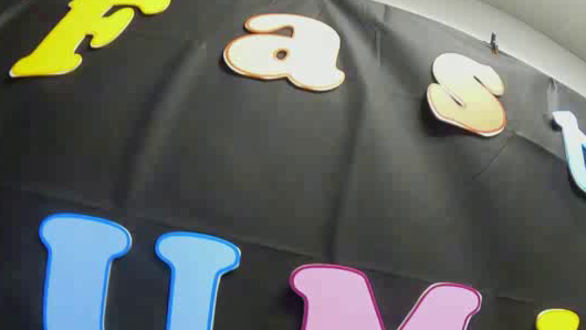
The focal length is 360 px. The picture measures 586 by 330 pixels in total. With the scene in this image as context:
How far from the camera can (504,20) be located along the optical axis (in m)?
0.930

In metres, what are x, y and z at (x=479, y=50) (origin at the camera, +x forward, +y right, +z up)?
(0.714, 0.412, 0.336)

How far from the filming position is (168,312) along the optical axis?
0.422 m

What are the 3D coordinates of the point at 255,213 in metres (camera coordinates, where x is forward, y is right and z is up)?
(0.491, -0.052, -0.075)

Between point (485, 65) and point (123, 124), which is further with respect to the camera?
point (485, 65)

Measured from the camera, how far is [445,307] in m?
0.481

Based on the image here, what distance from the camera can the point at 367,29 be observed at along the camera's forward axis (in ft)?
2.258

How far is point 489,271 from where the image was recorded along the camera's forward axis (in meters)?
0.524

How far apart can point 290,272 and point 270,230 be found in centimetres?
7.3

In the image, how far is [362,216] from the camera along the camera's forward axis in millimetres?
512

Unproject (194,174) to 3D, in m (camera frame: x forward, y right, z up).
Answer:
(0.497, -0.141, -0.010)

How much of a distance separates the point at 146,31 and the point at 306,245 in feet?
1.747

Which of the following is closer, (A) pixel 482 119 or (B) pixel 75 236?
(B) pixel 75 236

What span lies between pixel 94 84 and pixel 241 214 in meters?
0.372

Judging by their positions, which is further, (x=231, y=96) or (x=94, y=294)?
(x=231, y=96)

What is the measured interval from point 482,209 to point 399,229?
18.3 cm

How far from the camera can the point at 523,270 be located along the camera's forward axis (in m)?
0.524

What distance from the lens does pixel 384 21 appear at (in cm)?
71.4

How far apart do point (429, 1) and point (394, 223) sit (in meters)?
0.847

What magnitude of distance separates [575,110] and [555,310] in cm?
55.0

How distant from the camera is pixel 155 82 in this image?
0.543 m
